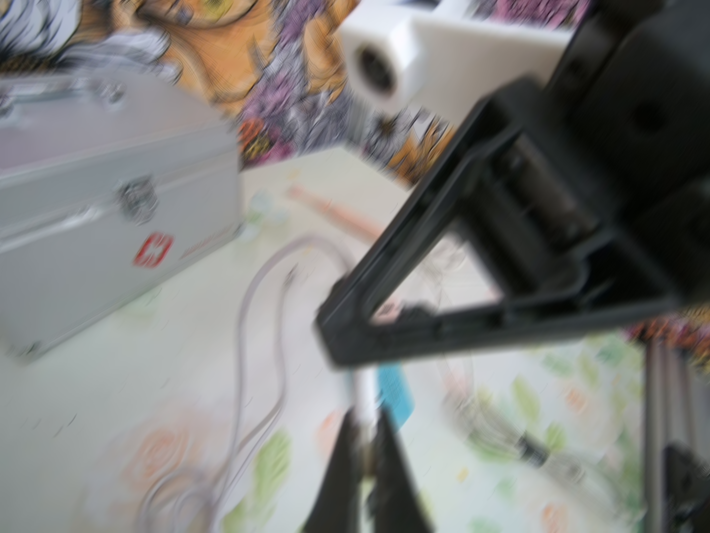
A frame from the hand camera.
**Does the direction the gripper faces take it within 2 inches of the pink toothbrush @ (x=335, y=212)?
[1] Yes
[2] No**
2

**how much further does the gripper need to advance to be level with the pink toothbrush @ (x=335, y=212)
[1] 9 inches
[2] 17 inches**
2

